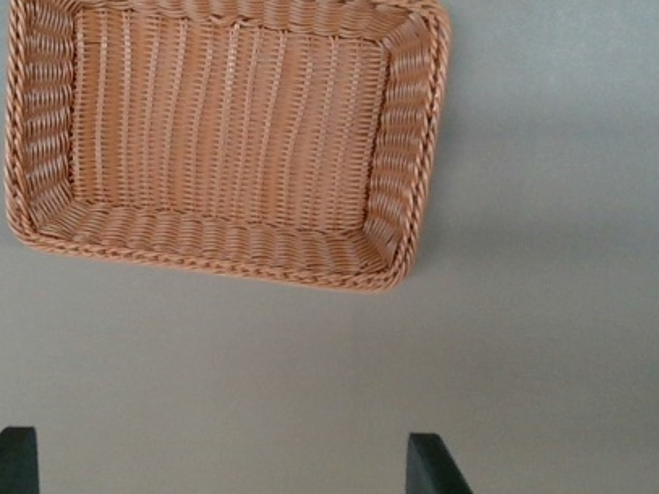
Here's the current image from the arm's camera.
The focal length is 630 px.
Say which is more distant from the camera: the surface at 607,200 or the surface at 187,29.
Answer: the surface at 607,200
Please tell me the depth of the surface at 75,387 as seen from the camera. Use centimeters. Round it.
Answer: around 61 centimeters
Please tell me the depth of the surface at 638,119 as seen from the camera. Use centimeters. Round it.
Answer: around 59 centimeters
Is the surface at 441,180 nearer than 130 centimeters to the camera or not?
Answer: yes
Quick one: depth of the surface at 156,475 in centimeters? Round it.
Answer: around 64 centimeters
